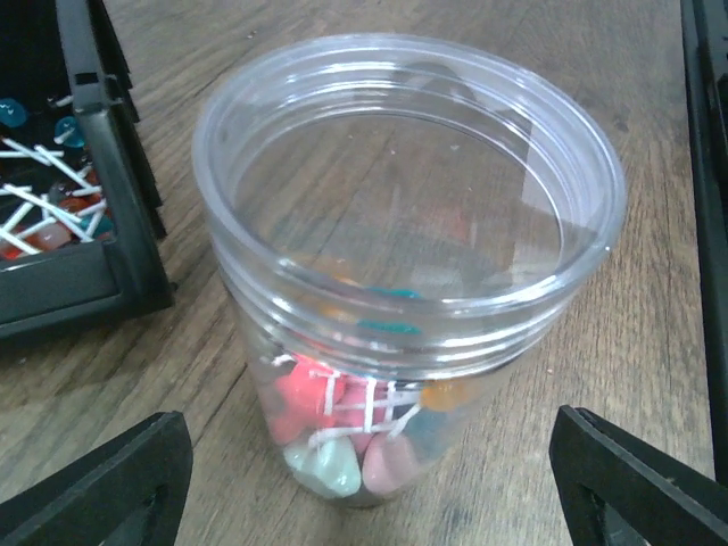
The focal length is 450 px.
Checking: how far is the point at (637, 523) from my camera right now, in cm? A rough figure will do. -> 6 centimeters
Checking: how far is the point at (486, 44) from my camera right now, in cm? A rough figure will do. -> 35 centimeters
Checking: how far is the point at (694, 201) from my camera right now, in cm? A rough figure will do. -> 26 centimeters
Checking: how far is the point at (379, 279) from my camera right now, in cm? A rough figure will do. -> 20 centimeters
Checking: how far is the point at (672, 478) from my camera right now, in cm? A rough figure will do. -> 6 centimeters
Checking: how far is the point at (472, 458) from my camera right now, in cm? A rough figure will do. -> 16 centimeters
